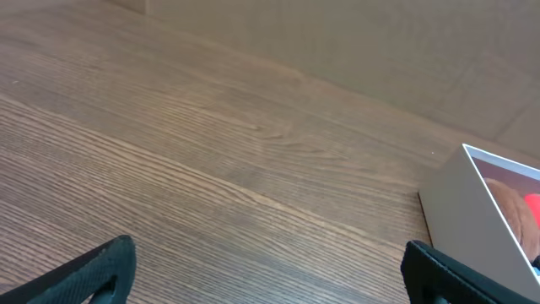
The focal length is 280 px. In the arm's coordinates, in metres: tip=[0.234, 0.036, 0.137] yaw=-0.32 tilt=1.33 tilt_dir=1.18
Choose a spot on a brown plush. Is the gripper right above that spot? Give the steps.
Brown plush: pixel (516, 211)
Spot straight below the gripper: below the picture
Offset right in the picture ≈ 0.279 m
Offset up in the picture ≈ 0.123 m
Picture right, in the arm's axes = (cos(yaw), sin(yaw)) = (cos(-0.32), sin(-0.32)) = (0.949, -0.315)
Picture up, in the arm's axes = (-sin(yaw), cos(yaw)) = (0.315, 0.949)
Move = offset right * picture right + offset up * picture up = 0.279 * (0.949, -0.315) + 0.123 * (0.315, 0.949) = (0.304, 0.029) m
Target = tip + move = (0.234, 0.036) + (0.304, 0.029) = (0.538, 0.065) m
Length of the move = sqrt(0.304^2 + 0.029^2) = 0.305 m
Lined up (within 0.02 m)? 0.305 >= 0.02, so no
